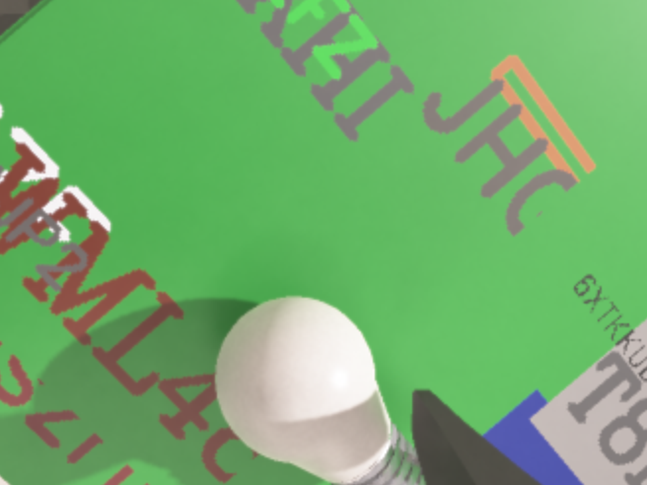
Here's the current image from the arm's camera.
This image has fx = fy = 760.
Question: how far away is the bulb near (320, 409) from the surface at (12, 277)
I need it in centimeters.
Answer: Measured point to point, the surface at (12, 277) and the bulb near (320, 409) are 5.2 cm apart.

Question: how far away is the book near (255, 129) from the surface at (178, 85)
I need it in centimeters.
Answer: Measured point to point, the surface at (178, 85) and the book near (255, 129) are 1.4 cm apart.

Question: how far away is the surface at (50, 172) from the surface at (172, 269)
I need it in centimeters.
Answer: Measured point to point, the surface at (172, 269) and the surface at (50, 172) are 2.5 cm apart.

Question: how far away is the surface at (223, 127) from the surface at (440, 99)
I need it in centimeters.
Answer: Measured point to point, the surface at (440, 99) and the surface at (223, 127) are 3.6 cm apart.

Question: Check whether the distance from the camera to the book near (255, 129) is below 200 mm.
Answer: yes

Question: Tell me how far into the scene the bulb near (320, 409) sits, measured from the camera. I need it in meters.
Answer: The z-distance from the camera to the bulb near (320, 409) is 0.108 m.

